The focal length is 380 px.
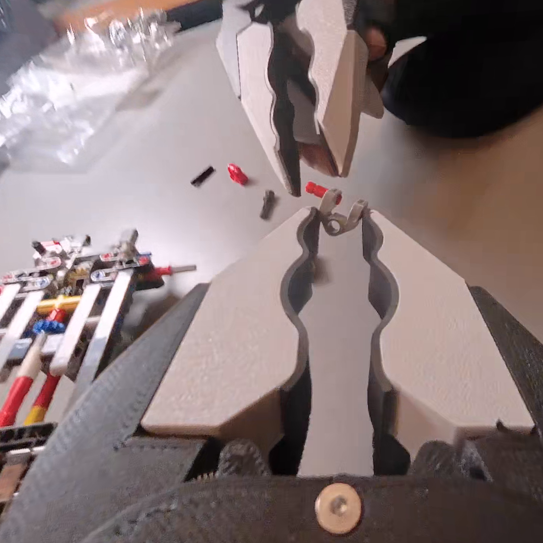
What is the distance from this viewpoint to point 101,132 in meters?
0.476

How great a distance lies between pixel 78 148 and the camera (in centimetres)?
43.8

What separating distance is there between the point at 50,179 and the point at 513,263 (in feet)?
1.478

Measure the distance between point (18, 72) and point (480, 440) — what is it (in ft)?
2.103

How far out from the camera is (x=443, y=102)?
254 millimetres

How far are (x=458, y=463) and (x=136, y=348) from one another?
2.56 inches

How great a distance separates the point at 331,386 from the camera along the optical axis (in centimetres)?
19.1

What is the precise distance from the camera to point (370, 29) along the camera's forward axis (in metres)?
0.183

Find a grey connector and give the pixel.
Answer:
(339, 212)

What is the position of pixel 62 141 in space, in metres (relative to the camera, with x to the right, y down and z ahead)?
(-0.219, -0.145, 0.461)

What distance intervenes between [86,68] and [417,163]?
0.473 metres

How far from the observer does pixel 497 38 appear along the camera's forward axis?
10.41 inches

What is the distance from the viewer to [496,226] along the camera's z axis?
0.659 feet

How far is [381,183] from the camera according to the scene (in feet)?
0.845

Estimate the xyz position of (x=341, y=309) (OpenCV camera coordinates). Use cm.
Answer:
(4.3, 2.1, 21.4)
